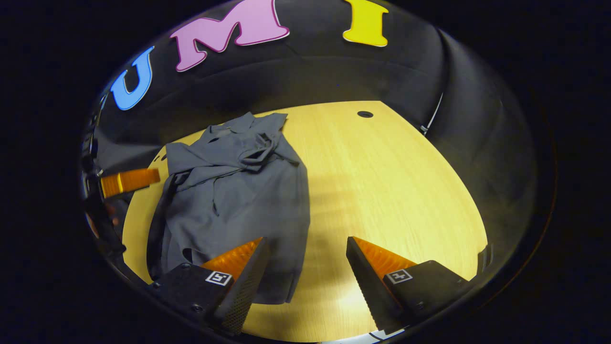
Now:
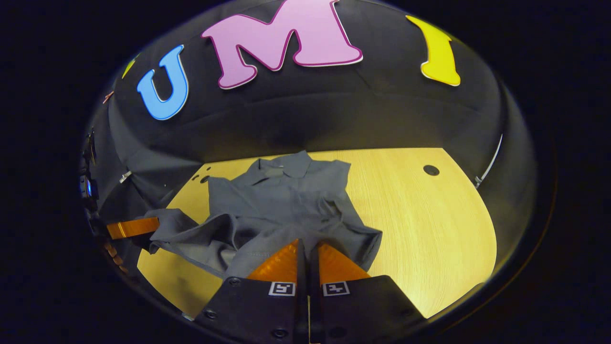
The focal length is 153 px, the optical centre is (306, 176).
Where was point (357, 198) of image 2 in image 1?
[294, 140]
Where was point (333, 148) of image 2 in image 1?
[275, 108]
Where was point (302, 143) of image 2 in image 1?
[247, 107]
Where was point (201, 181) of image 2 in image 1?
[162, 159]
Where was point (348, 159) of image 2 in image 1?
[285, 112]
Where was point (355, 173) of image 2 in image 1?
[294, 122]
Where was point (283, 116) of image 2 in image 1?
[227, 86]
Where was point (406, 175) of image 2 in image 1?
[340, 119]
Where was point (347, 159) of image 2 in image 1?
[285, 112]
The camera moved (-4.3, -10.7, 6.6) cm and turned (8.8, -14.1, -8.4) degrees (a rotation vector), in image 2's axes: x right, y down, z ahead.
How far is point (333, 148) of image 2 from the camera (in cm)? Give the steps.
Same point in image 1: (275, 108)
Lens distortion: too large to triangulate
Estimated depth: about 51.2 cm
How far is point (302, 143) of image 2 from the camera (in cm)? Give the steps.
Same point in image 1: (247, 107)
Lens distortion: too large to triangulate
Estimated depth: about 49.9 cm
